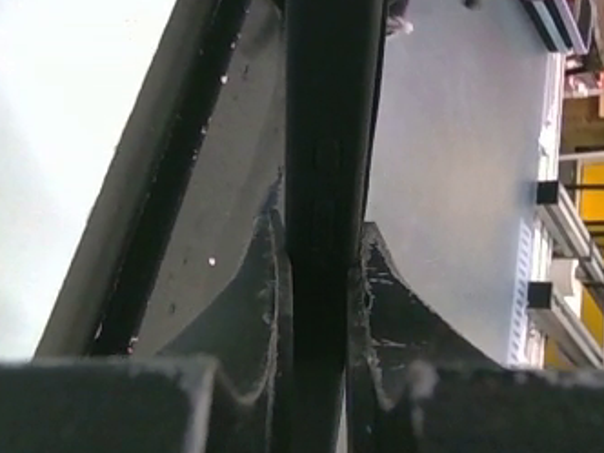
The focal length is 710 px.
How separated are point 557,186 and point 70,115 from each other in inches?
25.22

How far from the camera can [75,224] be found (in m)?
0.28

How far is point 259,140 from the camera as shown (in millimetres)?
375

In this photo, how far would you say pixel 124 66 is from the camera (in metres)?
0.30

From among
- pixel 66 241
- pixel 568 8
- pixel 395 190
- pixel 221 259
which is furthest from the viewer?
pixel 568 8

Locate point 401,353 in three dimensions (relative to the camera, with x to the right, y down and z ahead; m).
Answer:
(0.011, 0.014, 0.081)

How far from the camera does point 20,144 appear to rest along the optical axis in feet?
0.86

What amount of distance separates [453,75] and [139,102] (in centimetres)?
36.6

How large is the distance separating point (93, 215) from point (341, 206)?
0.21m

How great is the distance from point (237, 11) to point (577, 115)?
3785 mm

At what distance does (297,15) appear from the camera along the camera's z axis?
0.291 ft

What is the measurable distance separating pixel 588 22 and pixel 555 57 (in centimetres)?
6.6

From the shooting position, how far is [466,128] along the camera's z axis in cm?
62.8

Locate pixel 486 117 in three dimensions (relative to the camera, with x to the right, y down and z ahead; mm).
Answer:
(178, -105, 671)

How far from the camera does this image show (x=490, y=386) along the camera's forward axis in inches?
1.34

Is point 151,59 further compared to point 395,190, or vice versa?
point 395,190

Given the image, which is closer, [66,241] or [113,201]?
[66,241]

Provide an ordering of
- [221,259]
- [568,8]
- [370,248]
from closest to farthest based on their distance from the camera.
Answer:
[370,248]
[221,259]
[568,8]

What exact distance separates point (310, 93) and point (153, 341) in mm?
237

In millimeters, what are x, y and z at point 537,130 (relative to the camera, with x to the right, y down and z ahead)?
(276, -113, 814)

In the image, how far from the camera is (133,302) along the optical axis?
31.0cm

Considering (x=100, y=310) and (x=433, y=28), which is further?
(x=433, y=28)

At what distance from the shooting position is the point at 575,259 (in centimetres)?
86.9
